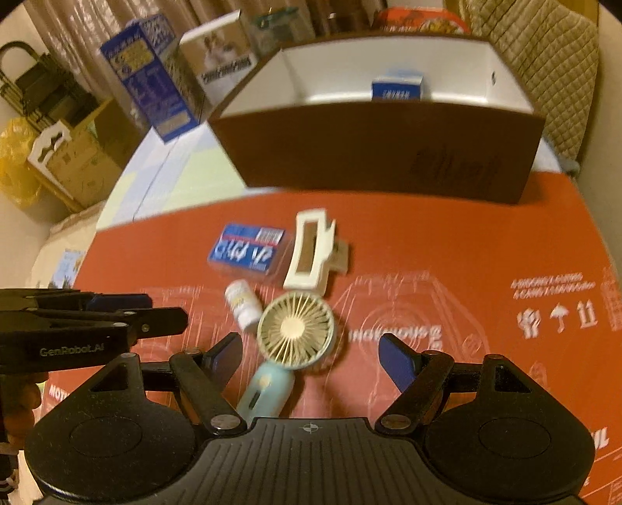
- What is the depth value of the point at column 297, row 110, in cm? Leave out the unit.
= 24.1
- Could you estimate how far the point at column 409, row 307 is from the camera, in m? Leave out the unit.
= 0.243
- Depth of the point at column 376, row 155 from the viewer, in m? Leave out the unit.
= 0.268
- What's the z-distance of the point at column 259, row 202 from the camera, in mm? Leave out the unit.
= 361
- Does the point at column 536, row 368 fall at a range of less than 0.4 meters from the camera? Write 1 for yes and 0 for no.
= 1
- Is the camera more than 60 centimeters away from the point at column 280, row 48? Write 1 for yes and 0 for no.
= 0
